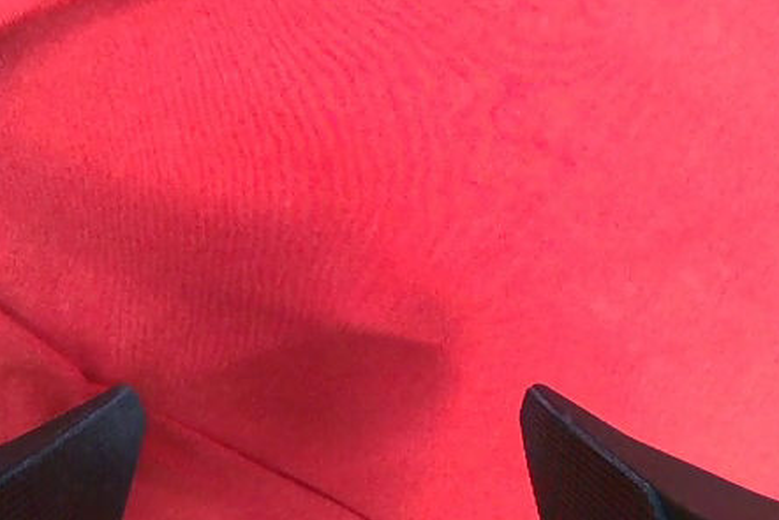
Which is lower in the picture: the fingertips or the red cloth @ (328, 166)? the fingertips
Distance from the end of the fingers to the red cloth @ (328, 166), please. 2.0 inches
